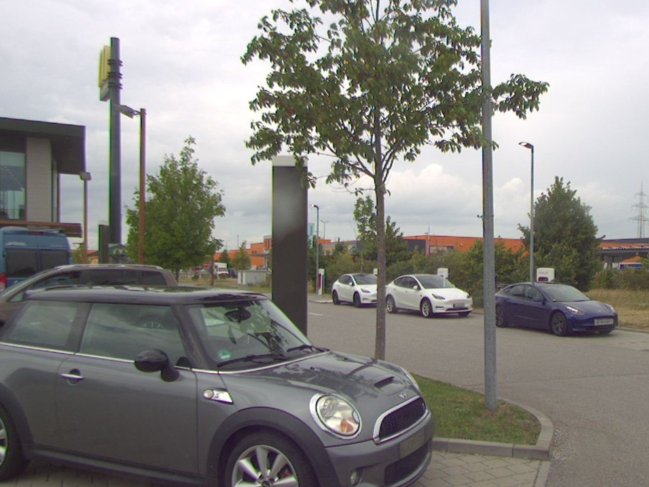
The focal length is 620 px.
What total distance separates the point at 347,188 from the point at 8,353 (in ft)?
12.6

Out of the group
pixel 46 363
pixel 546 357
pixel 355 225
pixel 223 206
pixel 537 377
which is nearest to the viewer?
pixel 46 363

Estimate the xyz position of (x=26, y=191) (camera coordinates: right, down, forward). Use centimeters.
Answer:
(-1647, -276, 3732)

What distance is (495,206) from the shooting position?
6.47m

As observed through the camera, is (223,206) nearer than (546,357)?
No

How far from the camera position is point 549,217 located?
27.4 meters

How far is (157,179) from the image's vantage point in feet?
60.8

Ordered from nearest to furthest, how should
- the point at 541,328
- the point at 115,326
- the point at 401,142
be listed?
the point at 115,326
the point at 401,142
the point at 541,328

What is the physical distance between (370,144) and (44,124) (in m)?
33.9

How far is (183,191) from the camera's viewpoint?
60.1ft

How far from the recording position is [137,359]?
587cm

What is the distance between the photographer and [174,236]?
18.2 meters

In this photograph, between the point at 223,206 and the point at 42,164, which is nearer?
the point at 223,206

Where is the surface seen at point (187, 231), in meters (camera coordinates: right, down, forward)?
(-3.83, -0.32, 18.36)

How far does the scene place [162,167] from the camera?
1820 centimetres

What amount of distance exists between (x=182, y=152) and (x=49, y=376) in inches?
592

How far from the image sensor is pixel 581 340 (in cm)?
1448

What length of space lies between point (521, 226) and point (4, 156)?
28.8 m

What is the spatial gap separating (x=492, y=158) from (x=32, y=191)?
118ft

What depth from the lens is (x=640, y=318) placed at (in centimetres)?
1855

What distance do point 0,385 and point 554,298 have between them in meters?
15.0

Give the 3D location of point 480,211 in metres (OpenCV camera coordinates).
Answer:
(1.67, -0.33, 6.48)

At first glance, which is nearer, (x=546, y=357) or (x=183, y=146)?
(x=546, y=357)
